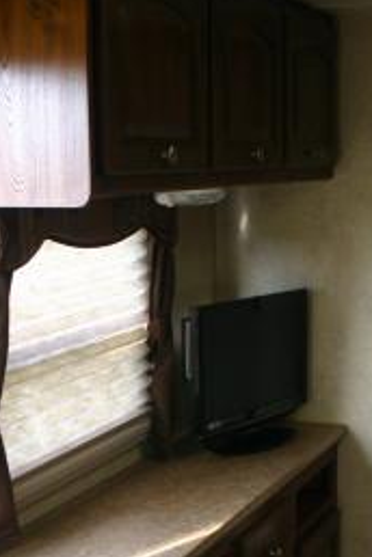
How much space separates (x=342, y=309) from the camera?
3.48 meters

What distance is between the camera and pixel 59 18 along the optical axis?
80.1 inches

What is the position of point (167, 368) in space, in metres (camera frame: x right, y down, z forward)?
(-0.05, 0.27, 3.20)

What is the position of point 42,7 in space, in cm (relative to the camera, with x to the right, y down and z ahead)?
(-26, -48, 205)

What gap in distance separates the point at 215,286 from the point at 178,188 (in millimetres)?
1267

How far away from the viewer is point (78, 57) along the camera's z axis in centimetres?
202

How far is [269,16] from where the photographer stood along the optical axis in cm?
286

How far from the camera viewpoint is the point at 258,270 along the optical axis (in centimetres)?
360

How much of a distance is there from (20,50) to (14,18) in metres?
0.06

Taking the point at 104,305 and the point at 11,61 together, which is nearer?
the point at 11,61

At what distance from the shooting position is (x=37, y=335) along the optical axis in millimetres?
2708

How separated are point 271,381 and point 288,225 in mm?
534

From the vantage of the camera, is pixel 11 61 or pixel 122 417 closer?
pixel 11 61

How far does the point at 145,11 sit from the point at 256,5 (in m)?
0.62

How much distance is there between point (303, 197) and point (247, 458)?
2.92 ft

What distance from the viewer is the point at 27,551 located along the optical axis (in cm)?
244

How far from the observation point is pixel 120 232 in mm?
2899

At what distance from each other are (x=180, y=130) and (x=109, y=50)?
0.35 meters

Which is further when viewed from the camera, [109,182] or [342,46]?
[342,46]

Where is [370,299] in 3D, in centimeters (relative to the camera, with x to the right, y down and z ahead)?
(59, 7, 343)

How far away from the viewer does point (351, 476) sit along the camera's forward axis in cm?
351
